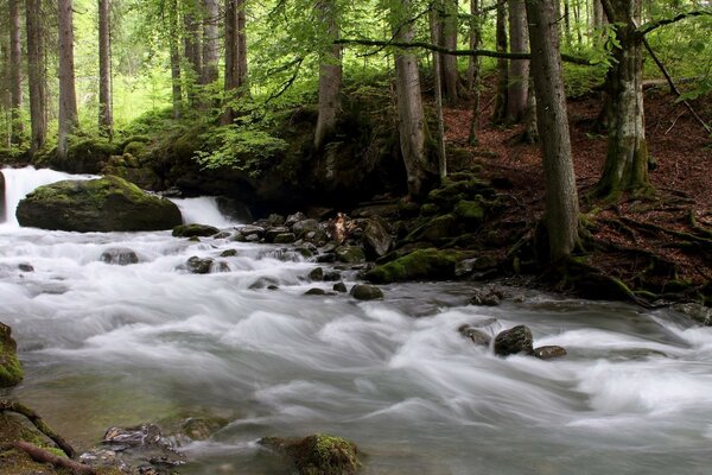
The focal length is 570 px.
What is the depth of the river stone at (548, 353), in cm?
671.1
